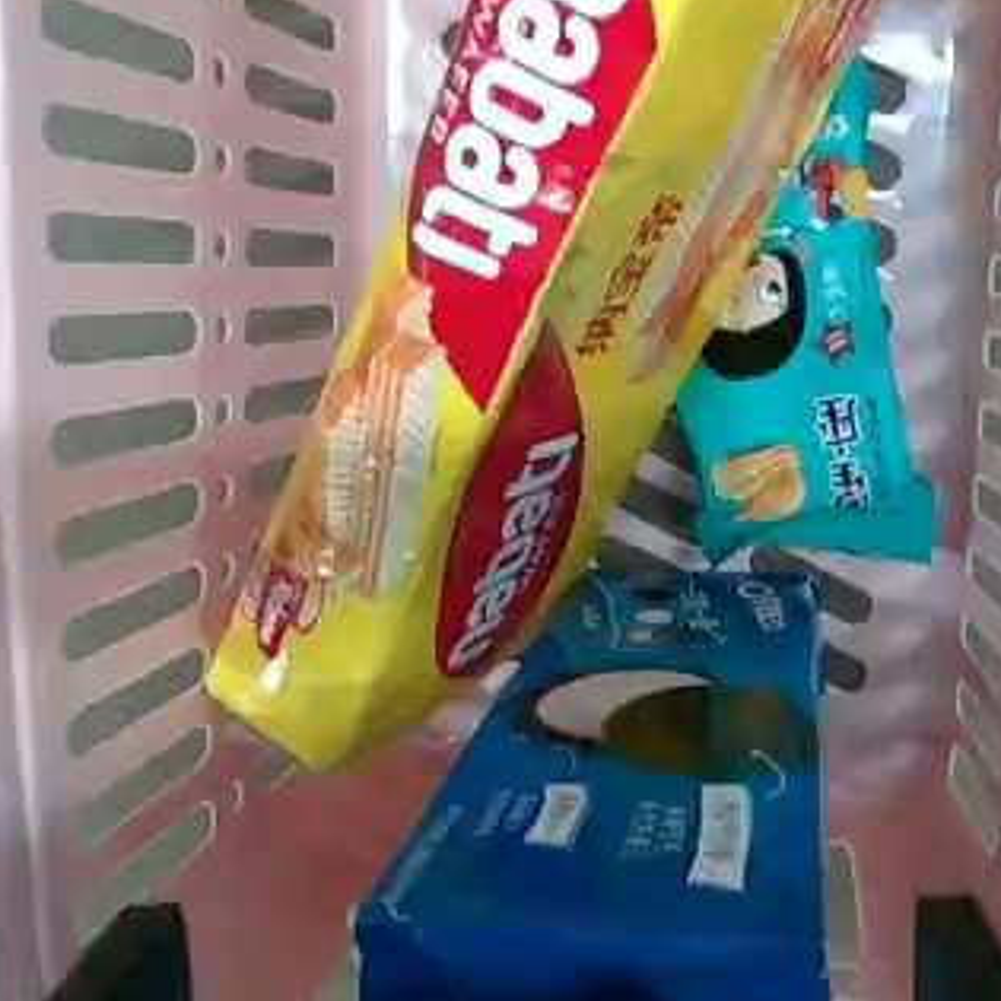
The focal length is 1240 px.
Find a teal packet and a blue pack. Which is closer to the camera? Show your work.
Teal packet: at (792, 392), depth ≈ 27.2 cm
Blue pack: at (595, 970), depth ≈ 14.7 cm
Compare the depths: 14.7 < 27.2
Closer to the camera: blue pack
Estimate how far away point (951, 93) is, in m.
0.295
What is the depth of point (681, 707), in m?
0.221
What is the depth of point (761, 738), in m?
0.206
